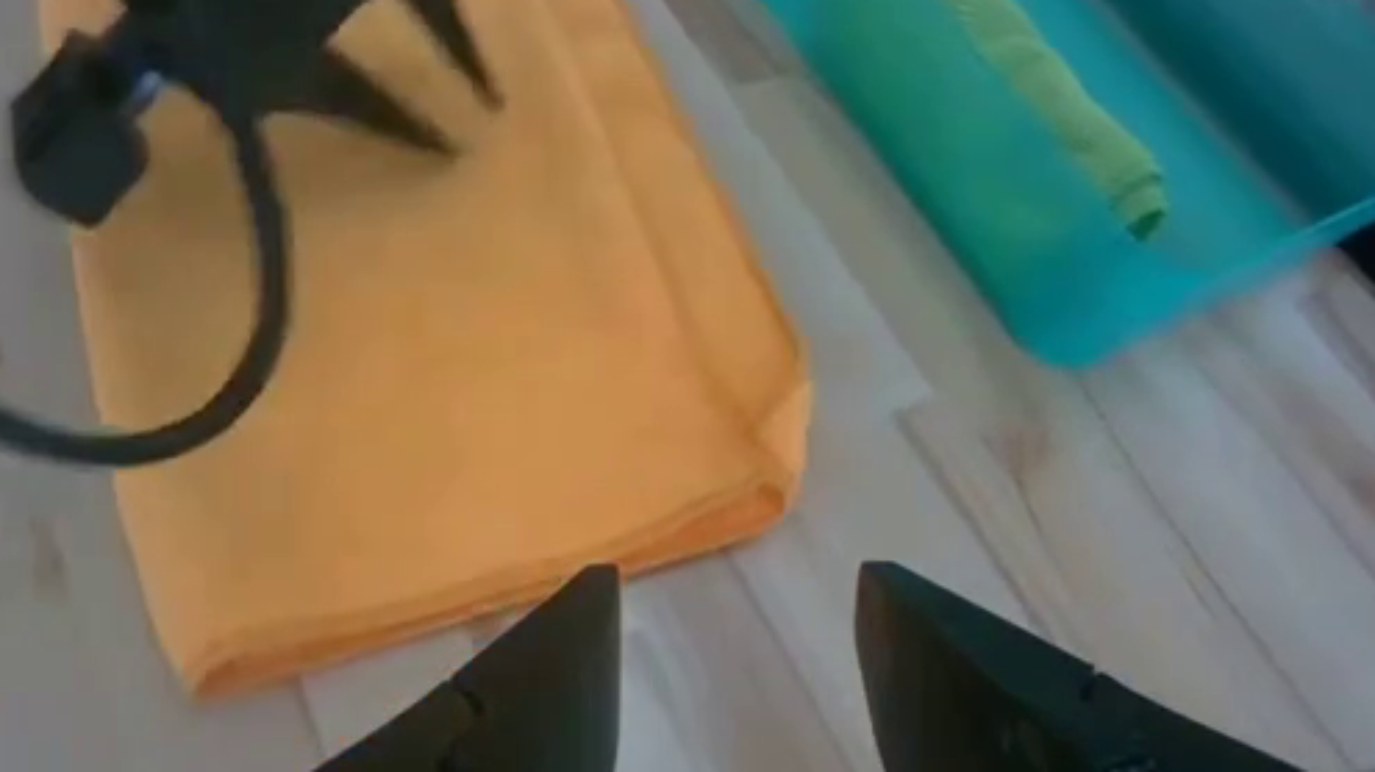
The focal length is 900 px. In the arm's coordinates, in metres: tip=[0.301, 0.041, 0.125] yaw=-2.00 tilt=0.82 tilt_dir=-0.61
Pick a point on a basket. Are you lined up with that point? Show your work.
Basket: at (1318, 173)
Spot straight below the gripper: (587, 739)
Error right in the picture ≈ 0.306 m
Error up in the picture ≈ 0.240 m
Picture right, in the arm's axes = (cos(yaw), sin(yaw)) = (cos(-2.00), sin(-2.00)) = (-0.416, -0.909)
Picture up, in the arm's axes = (-sin(yaw), cos(yaw)) = (0.909, -0.416)
Move = error right × picture right + error up × picture up = 0.306 × (-0.416, -0.909) + 0.240 × (0.909, -0.416) = (0.091, -0.378) m
New position = tip + move = (0.301, 0.041) + (0.091, -0.378) = (0.392, -0.337) m
Length of the move = √(0.091² + (-0.378)²) = 0.389 m
Lined up (within 0.02 m)? 0.389 ≥ 0.02, so no
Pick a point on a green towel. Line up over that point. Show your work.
Green towel: at (1056, 90)
Spot straight below the gripper: (587, 739)
Error right in the picture ≈ 0.142 m
Error up in the picture ≈ 0.202 m
Picture right, in the arm's axes = (cos(yaw), sin(yaw)) = (cos(-2.00), sin(-2.00)) = (-0.416, -0.909)
Picture up, in the arm's axes = (-sin(yaw), cos(yaw)) = (0.909, -0.416)
Move = error right × picture right + error up × picture up = 0.142 × (-0.416, -0.909) + 0.202 × (0.909, -0.416) = (0.125, -0.213) m
New position = tip + move = (0.301, 0.041) + (0.125, -0.213) = (0.426, -0.172) m
Length of the move = √(0.125² + (-0.213)²) = 0.247 m
Already lined up (within 0.02 m)? 0.247 ≥ 0.02, so no
